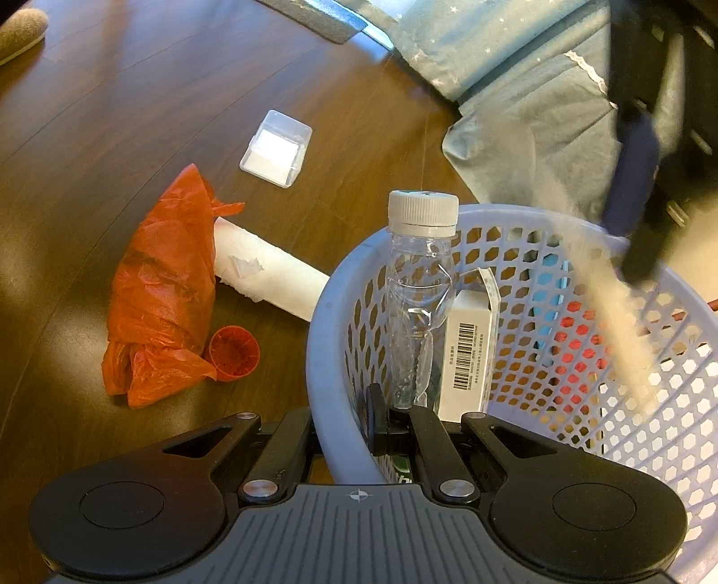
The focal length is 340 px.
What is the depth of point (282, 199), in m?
0.307
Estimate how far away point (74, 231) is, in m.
0.170
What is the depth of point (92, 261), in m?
0.177
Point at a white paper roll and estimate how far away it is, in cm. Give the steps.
Position in the image: (260, 270)
Edge pixels: (248, 296), (276, 247)
Apparent size = √((276 - 248)² + (296 - 247)²) = 56 px
True size ≈ 4.3 cm
Depth = focal length × true size / apparent size = 340 × 4.3 / 56 = 26.1 cm
